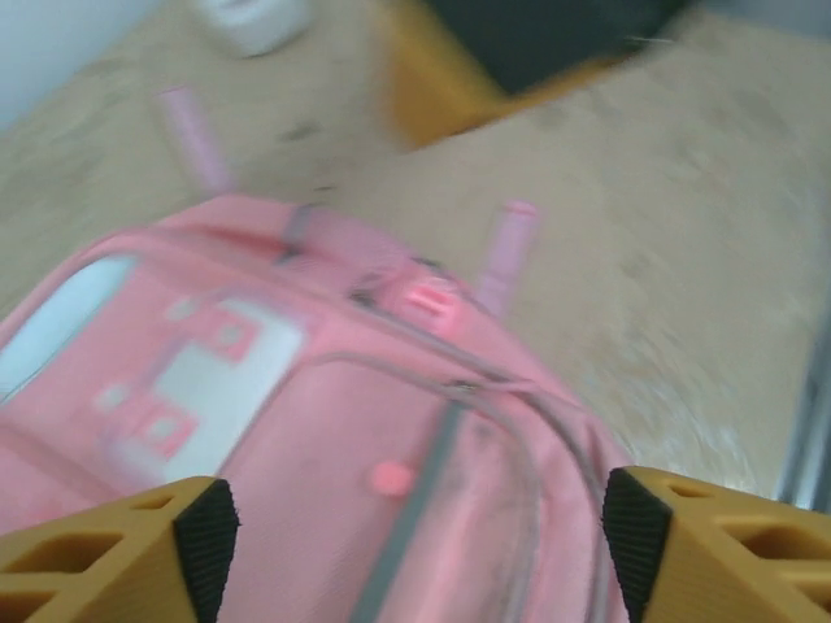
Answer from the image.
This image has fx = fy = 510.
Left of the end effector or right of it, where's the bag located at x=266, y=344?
Left
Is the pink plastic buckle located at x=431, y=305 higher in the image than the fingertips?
Yes
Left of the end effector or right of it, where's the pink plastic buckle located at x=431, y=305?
Right
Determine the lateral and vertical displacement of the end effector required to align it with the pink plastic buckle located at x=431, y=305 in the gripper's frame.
Right 10 mm, down 60 mm
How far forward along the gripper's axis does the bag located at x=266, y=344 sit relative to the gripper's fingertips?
167 mm
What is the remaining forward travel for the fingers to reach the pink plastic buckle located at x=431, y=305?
205 mm
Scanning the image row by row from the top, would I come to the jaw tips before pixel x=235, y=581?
Yes
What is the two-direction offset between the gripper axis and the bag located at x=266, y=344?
Left 80 mm, down 66 mm
